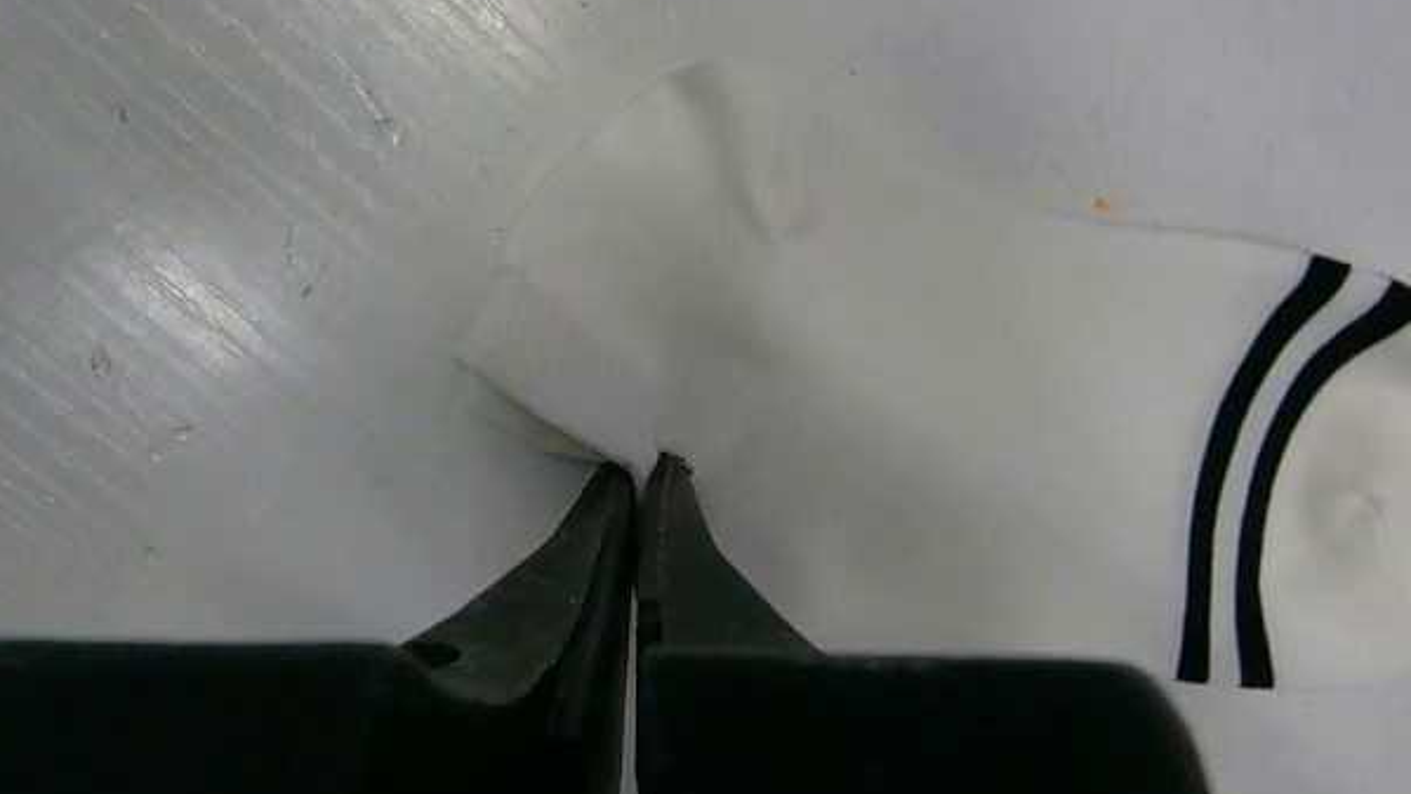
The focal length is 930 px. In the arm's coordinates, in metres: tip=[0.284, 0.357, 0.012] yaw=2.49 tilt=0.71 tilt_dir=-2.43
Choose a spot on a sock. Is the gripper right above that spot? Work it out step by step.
Sock: at (974, 422)
Where the gripper would land: (641, 481)
Error right in the picture ~ 0.058 m
Error up in the picture ~ 0.006 m
Picture right, in the arm's axes = (cos(yaw), sin(yaw)) = (cos(2.49), sin(2.49)) = (-0.795, 0.606)
Picture up, in the arm's axes = (-sin(yaw), cos(yaw)) = (-0.606, -0.795)
Move = error right * picture right + error up * picture up = 0.058 * (-0.795, 0.606) + 0.006 * (-0.606, -0.795) = (-0.050, 0.030) m
Goal = tip + move = (0.284, 0.357) + (-0.050, 0.030) = (0.234, 0.387) m
Distance to move = sqrt((-0.050)**2 + 0.030**2) = 0.058 m
Lined up (within 0.02 m)? 0.058 >= 0.02, so no
